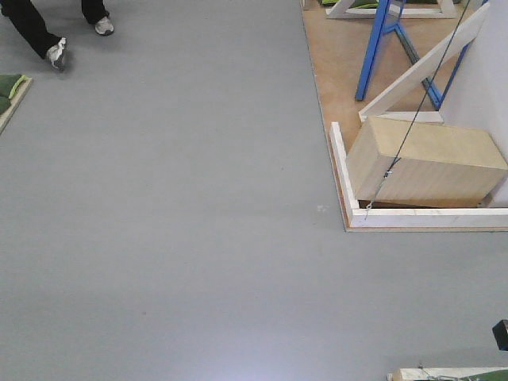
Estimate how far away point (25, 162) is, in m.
1.804
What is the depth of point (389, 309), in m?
1.344
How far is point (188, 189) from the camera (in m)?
1.691
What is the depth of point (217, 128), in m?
1.954
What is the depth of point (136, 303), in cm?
136.4
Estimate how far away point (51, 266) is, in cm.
145.9
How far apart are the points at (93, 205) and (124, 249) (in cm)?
29.1
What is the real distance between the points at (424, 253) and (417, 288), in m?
0.161
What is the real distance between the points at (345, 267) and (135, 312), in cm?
76.0
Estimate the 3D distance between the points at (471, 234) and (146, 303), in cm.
125.5
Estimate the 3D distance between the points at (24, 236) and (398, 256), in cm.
146.0
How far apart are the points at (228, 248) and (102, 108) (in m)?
1.116
